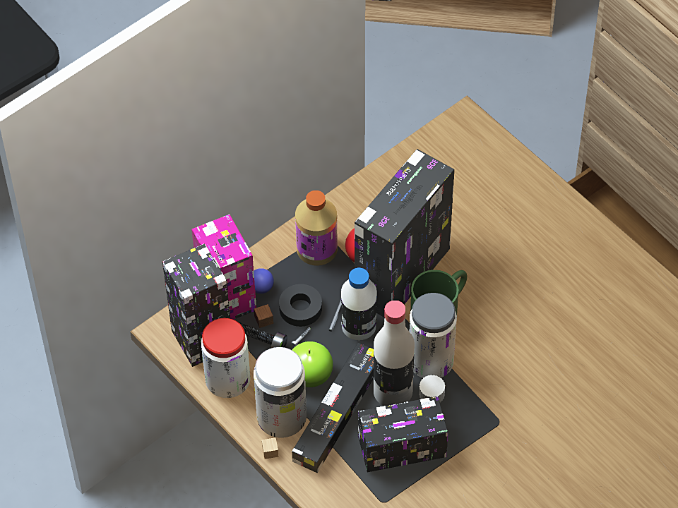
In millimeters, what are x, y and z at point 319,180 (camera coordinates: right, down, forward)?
(-37, -138, 4069)

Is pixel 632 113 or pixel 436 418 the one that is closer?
pixel 436 418

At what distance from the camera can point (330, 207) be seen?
336.6 centimetres

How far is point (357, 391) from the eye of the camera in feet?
10.721

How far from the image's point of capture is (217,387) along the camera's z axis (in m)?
3.276

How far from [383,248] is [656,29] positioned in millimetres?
1001

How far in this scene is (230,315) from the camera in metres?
3.366

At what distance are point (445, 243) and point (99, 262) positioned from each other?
0.654 meters

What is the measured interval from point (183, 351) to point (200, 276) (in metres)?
0.197

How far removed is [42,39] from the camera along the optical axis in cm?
429.8

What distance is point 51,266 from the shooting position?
362.3 centimetres

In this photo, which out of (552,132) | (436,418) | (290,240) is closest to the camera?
(436,418)

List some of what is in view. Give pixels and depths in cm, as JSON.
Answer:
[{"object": "box", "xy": [194, 298], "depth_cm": 318.8}, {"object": "jar", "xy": [280, 392], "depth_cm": 315.1}]

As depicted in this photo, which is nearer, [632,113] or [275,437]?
[275,437]

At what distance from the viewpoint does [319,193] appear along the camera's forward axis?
3.347 m

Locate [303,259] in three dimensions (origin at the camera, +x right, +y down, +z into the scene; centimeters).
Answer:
(-5.7, 0.8, 343.8)

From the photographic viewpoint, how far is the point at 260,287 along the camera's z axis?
3381mm

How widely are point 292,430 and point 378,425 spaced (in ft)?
0.465
